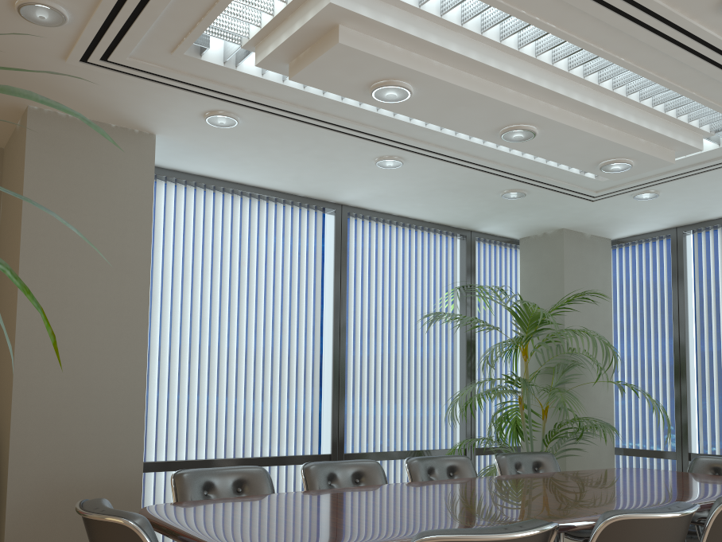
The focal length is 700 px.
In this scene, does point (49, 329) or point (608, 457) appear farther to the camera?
point (608, 457)

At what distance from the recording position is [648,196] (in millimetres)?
6005

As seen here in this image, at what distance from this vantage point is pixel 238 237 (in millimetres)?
5996

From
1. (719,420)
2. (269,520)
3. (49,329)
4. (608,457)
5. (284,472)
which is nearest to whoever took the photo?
(49,329)

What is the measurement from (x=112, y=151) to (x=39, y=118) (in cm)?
46

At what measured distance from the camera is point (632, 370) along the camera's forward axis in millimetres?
7431

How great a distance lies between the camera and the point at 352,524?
2.82m

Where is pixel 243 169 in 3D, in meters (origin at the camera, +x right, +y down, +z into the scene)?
(-0.91, -0.78, 5.58)

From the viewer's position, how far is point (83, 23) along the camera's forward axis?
350 cm

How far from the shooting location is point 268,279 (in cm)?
607

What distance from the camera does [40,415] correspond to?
165 inches

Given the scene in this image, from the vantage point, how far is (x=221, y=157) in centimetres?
533

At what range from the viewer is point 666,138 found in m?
4.53

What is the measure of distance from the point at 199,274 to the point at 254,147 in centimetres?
123

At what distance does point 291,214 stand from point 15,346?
2.77 meters

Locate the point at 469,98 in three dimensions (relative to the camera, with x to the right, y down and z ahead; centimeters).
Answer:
(57, -90, 380)

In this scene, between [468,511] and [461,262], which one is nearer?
[468,511]

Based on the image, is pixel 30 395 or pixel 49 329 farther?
pixel 30 395

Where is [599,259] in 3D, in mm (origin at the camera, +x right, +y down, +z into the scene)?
(2563, -124, 7536)

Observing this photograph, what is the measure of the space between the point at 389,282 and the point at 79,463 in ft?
11.4

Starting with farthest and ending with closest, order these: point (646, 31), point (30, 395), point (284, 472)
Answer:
point (284, 472) > point (30, 395) > point (646, 31)

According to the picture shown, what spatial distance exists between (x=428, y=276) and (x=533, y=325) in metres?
1.26

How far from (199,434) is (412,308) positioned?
248cm
